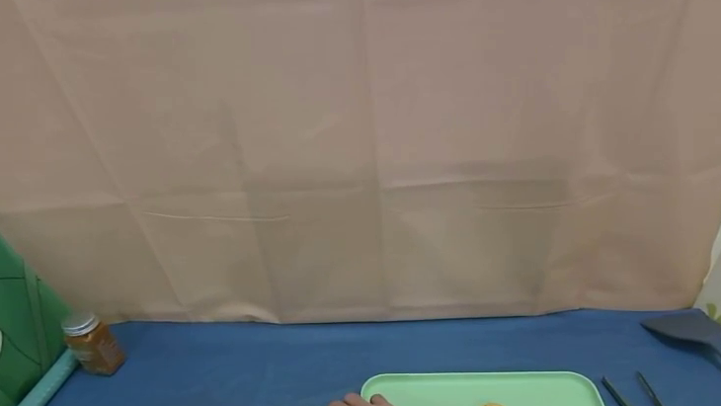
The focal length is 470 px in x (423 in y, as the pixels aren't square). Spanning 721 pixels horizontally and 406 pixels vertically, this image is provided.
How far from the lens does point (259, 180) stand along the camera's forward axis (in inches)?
23.52

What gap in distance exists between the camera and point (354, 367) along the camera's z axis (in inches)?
25.44

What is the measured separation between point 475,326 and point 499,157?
327 mm

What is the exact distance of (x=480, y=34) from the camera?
49.9cm

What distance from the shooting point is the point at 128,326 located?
77.3 cm

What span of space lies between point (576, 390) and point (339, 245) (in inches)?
15.12

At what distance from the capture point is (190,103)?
548mm

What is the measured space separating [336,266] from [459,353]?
23.2 cm

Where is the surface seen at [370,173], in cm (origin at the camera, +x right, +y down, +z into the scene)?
(1.3, -3.8, 58.4)

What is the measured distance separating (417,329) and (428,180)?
0.954 feet

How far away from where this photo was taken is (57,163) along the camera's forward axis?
605 millimetres

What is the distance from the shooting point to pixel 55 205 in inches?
25.42

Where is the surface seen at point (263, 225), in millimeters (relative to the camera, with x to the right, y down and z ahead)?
(-131, 35, 642)

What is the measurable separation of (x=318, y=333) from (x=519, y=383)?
31.8 cm

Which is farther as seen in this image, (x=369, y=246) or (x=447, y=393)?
(x=369, y=246)

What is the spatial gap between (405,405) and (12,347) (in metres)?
0.549

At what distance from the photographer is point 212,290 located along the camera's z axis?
2.359 ft

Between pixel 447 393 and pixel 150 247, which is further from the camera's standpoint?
pixel 150 247

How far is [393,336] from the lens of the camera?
28.05 inches

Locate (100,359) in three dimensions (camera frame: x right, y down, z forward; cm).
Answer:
(-37.4, 24.9, 66.6)
